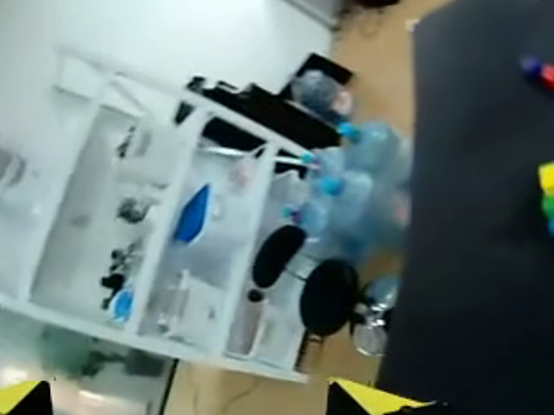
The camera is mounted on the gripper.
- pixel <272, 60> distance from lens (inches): 105.3
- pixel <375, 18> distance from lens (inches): 101.5
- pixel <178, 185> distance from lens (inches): 63.6
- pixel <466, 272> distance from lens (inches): 23.5
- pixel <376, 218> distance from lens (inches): 60.9
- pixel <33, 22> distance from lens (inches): 66.5
